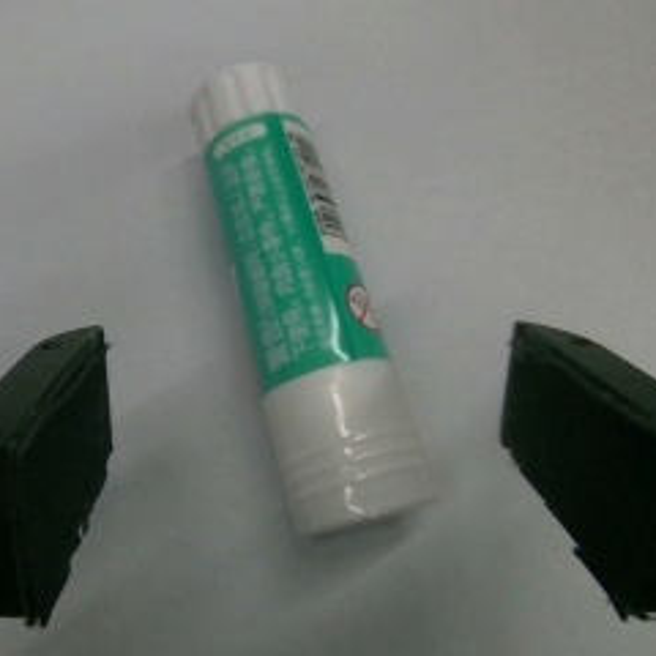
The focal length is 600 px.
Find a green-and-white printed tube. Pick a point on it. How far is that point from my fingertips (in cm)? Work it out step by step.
Where the fingertips would meet: at (297, 367), depth ≈ 11.4 cm
Green-and-white printed tube: at (353, 463), depth ≈ 9.7 cm
Ahead = object depth - fingertip depth = 9.7 - 11.4 = -1.7 cm
Right of the fingertips ≈ 0.8 cm
Down from the fingertips ≈ 1.5 cm
Distance = sqrt(ahead^2 + right^2 + down^2) = sqrt((-1.7)^2 + 0.8^2 + 1.5^2) = 2.4 cm
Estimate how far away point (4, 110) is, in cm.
15.3
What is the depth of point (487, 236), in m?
0.143
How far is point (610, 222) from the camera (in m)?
0.146
